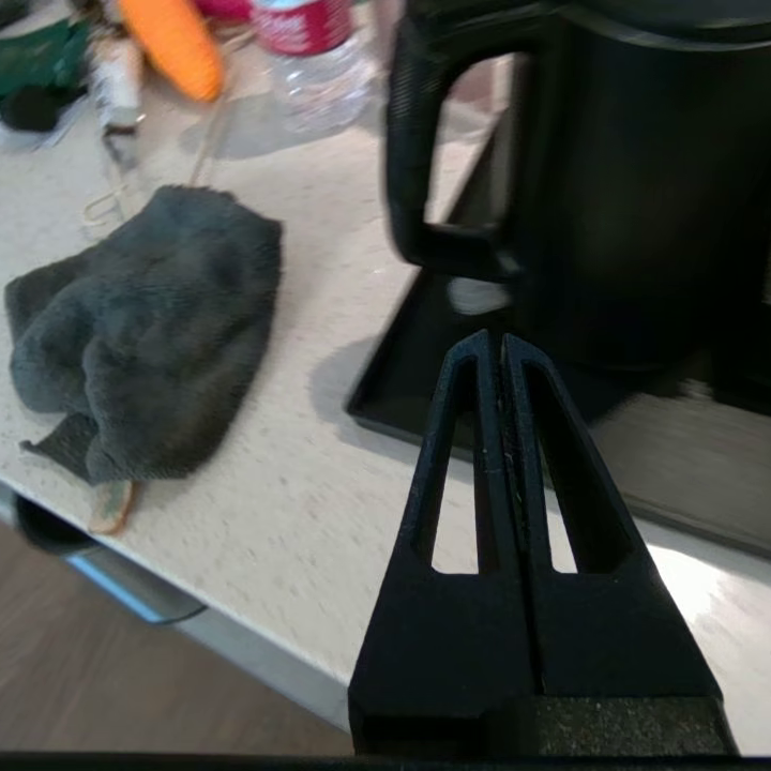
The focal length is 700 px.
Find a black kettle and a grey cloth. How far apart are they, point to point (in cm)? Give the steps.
Black kettle: pixel (662, 84), depth ≈ 24.2 cm
Grey cloth: pixel (142, 317), depth ≈ 36.5 cm
Difference in the image plane ≈ 24.4 cm
Depth difference = 36.5 - 24.2 = 12.3 cm
Total distance = sqrt(difference in the image plane^2 + depth difference^2) = sqrt(24.4^2 + 12.3^2) = 27.3 cm
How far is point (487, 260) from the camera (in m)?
0.344
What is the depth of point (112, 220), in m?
0.447
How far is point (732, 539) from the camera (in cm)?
31.6
